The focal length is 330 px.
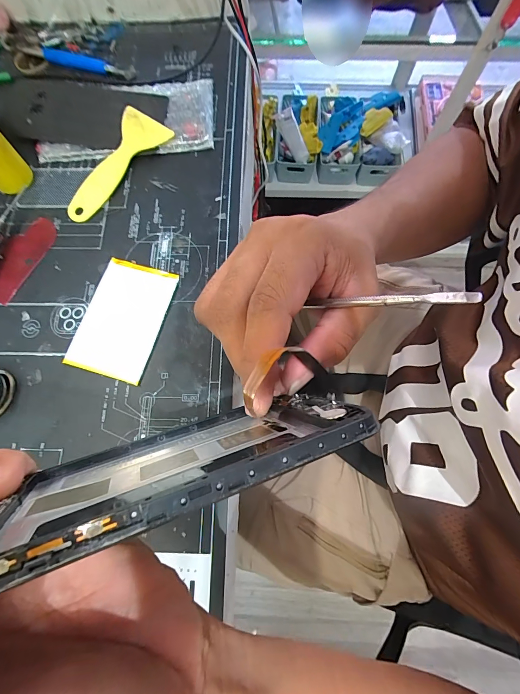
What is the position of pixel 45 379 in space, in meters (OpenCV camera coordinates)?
(-0.171, 0.026, 0.261)

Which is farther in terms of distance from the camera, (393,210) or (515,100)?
(515,100)

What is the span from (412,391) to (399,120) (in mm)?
902

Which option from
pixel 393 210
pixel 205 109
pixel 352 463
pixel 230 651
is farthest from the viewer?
pixel 352 463

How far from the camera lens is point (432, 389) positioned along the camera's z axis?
0.295m

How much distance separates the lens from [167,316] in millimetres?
276

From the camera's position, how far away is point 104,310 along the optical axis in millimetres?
275

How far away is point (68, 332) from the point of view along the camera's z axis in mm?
272

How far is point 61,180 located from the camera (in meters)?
0.316

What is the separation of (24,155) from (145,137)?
0.118 metres

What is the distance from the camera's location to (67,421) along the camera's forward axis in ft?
0.829

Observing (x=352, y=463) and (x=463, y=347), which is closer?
(x=463, y=347)

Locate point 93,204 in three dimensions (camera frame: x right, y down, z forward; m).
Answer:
(-0.155, -0.133, 0.305)

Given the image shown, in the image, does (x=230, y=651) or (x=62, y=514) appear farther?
(x=230, y=651)

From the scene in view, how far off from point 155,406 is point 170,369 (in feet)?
0.102

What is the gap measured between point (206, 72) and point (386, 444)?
0.441 m

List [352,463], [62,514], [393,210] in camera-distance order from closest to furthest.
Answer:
[62,514] → [393,210] → [352,463]

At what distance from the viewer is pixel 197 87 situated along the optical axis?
33.0 cm

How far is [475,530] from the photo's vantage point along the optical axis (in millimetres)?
226

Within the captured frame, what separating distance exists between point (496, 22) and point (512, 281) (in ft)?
2.069

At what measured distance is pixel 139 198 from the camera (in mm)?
309

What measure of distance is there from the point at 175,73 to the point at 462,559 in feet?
1.664

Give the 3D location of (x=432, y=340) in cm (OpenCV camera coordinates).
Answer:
(17.1, -0.7, 32.5)
